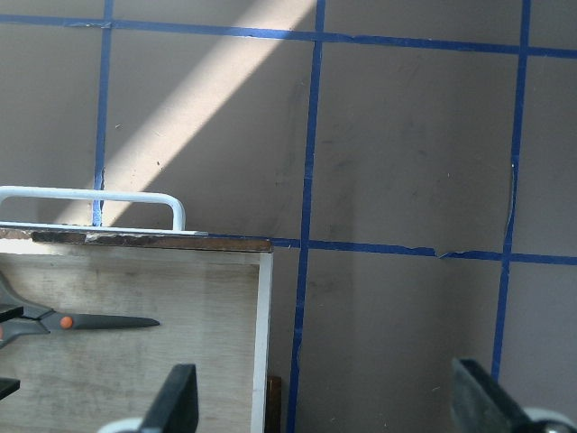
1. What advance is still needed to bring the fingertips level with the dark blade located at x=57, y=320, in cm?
around 20.3 cm
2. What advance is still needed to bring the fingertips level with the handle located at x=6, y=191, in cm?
around 21.2 cm
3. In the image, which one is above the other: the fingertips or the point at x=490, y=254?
the point at x=490, y=254
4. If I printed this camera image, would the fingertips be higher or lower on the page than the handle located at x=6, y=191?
lower
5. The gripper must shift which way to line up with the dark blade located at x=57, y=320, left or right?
left
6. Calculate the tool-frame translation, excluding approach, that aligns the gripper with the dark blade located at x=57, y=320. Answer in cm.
21.8 cm to the left and 5.2 cm down
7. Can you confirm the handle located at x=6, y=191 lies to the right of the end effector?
no
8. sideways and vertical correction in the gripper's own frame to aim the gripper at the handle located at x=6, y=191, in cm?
26.2 cm to the left and 6.1 cm up
